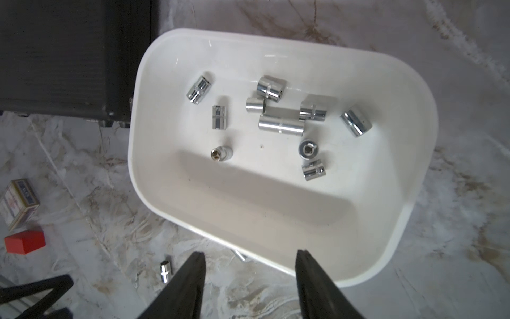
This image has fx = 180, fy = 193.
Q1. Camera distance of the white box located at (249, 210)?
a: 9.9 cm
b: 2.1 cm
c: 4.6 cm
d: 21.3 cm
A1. d

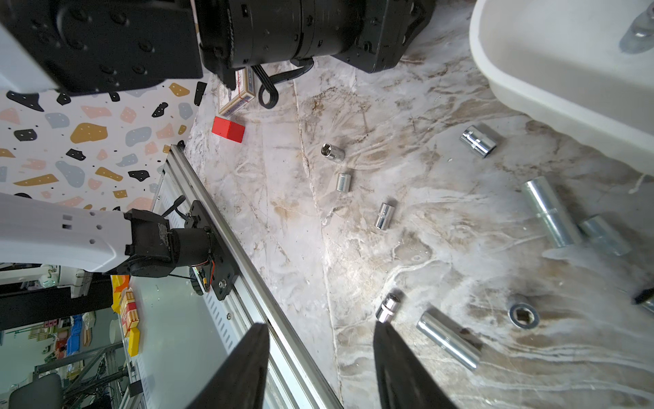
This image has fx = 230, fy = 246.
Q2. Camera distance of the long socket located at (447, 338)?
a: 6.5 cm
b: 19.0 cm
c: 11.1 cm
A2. b

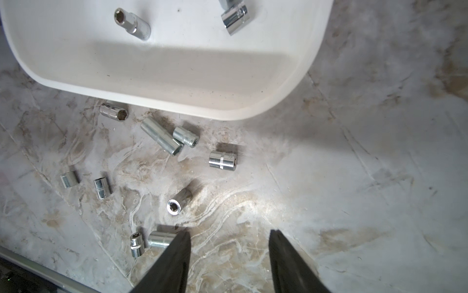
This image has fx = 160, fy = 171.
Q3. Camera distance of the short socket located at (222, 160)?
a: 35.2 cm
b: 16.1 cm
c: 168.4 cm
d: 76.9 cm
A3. b

